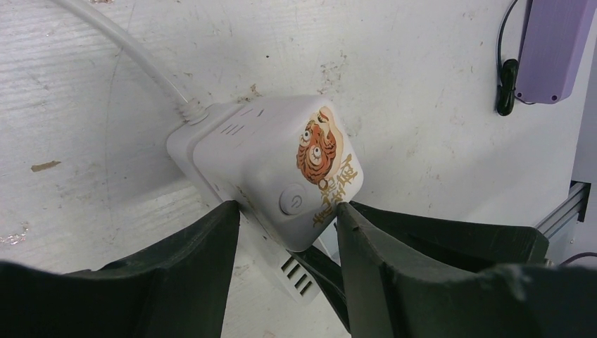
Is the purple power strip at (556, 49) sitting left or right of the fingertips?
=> Measured against the claw, the purple power strip at (556, 49) lies right.
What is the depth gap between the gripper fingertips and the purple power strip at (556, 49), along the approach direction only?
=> The forward offset of the purple power strip at (556, 49) from the gripper's fingertips along the tool axis is 24.4 centimetres.
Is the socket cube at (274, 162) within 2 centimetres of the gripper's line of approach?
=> No
